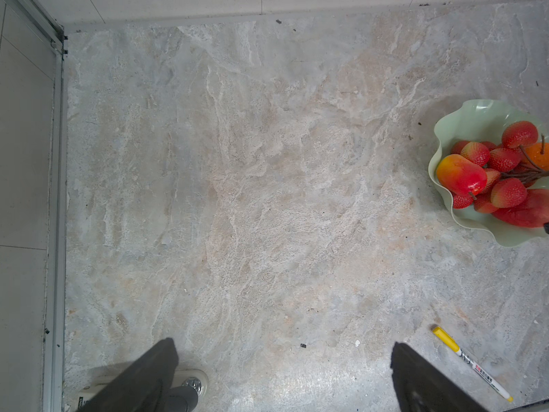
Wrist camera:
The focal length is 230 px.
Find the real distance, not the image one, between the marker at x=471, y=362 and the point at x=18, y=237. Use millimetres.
roughly 710 millimetres

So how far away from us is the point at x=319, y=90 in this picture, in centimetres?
42.4 centimetres, roughly.

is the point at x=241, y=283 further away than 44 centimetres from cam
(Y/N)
N

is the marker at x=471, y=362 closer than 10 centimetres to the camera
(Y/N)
N

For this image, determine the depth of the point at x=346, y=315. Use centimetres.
34.4 centimetres from the camera.

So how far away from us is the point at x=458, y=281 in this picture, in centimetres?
That's 36.4 centimetres.

